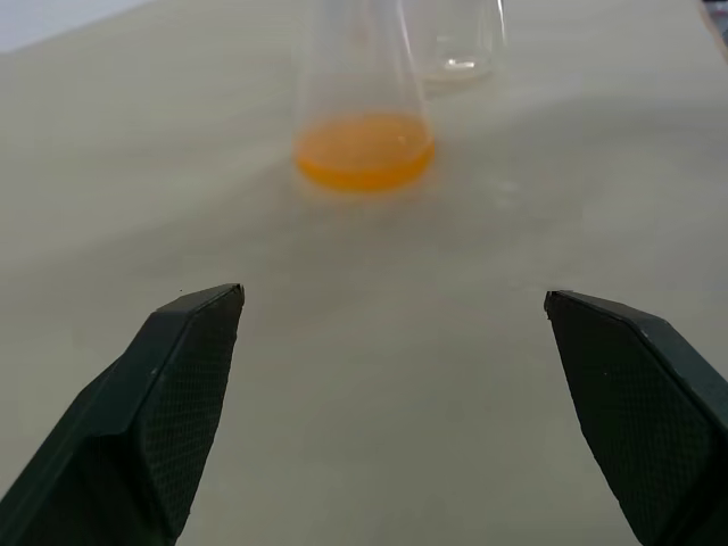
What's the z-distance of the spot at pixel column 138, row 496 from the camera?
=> about 6.0 centimetres
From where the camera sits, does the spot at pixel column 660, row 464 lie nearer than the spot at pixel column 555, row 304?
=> yes
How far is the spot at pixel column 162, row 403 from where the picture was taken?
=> about 6.2 centimetres
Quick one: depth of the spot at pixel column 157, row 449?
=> about 6.1 centimetres
